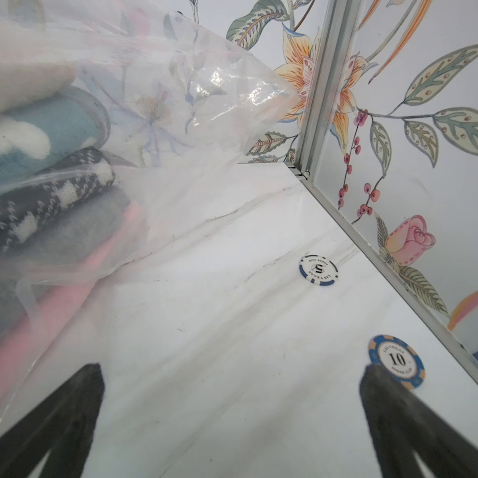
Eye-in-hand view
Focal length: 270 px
The approach-axis offset between the TCP and the blue-and-orange poker chip seen at [397, 360] is 0.084 m.
From the hand's current position, the blue-and-orange poker chip seen at [397, 360] is to the right.
